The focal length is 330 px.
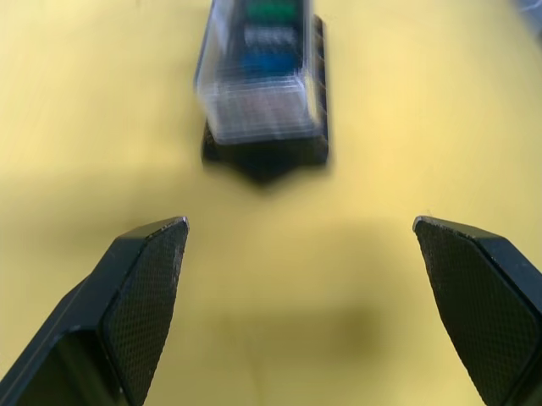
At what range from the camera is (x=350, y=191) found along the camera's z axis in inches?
5.29

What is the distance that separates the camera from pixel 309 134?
0.13 meters

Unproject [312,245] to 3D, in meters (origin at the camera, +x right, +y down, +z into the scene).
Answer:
(0.015, 0.016, 0.123)

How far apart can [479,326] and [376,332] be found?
33mm

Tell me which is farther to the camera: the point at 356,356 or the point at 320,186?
the point at 320,186

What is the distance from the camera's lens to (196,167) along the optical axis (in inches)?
5.58

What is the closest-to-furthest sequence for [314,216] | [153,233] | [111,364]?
1. [111,364]
2. [153,233]
3. [314,216]

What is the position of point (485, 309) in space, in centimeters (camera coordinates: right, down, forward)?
(4.5, 2.2, 6.8)

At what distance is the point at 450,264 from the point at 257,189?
77 mm

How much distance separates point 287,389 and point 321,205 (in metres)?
0.07

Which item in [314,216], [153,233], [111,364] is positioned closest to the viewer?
[111,364]

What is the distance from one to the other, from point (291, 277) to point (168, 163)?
0.07 meters

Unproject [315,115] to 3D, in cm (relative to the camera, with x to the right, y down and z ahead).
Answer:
(1.8, -3.5, 13.3)

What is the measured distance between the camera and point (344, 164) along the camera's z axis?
0.14 meters

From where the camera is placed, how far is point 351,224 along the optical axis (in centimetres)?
12.6

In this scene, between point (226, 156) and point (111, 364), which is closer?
point (111, 364)

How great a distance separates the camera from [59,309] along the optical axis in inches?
2.40

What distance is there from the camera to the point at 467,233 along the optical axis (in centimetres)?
7.6

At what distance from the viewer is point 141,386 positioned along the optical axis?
0.07 m

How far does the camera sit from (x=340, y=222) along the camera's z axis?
0.13 m

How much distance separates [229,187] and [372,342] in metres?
0.08

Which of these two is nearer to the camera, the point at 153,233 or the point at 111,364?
the point at 111,364
